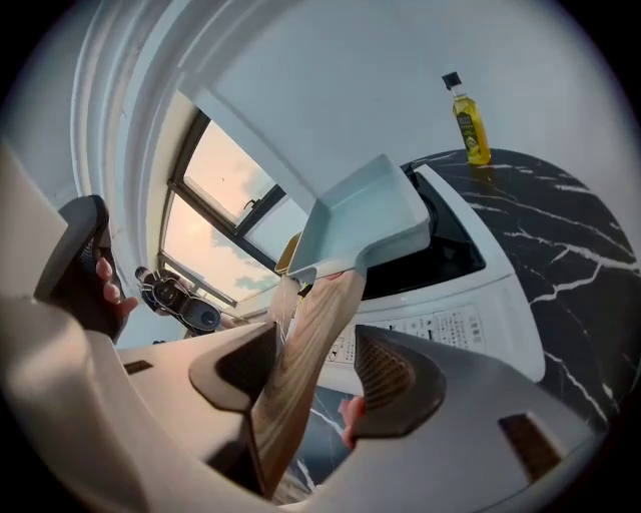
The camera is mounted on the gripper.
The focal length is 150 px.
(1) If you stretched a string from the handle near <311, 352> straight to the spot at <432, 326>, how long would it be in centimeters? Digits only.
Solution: 9.6
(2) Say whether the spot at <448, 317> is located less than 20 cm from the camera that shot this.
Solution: Yep.
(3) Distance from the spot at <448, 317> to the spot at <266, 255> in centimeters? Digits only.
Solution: 179.2
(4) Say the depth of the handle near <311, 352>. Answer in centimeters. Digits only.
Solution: 7.7
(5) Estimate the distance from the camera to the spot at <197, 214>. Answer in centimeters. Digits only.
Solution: 140.8
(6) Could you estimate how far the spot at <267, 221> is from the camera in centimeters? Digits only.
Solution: 139.8
